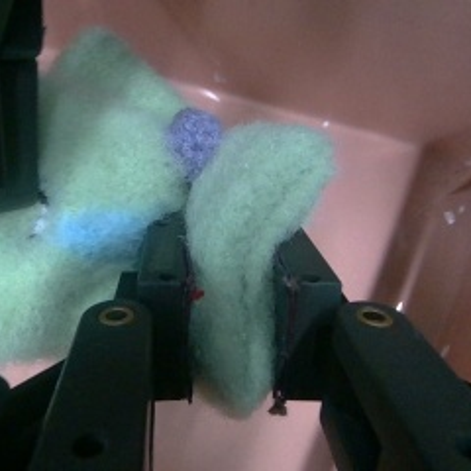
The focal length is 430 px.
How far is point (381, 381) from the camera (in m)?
0.056
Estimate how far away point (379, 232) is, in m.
0.154
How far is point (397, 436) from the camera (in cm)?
5.0
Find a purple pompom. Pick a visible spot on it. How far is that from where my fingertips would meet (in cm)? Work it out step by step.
Where the fingertips would meet: pixel (216, 264), depth ≈ 11.4 cm
Purple pompom: pixel (193, 138), depth ≈ 9.2 cm
Ahead = object depth - fingertip depth = 9.2 - 11.4 = -2.2 cm
Right of the fingertips ≈ -0.7 cm
Down from the fingertips ≈ -2.8 cm
Total distance = √(ahead² + right² + down²) = √((-2.2)² + (-0.7)² + (-2.8)²) = 3.6 cm
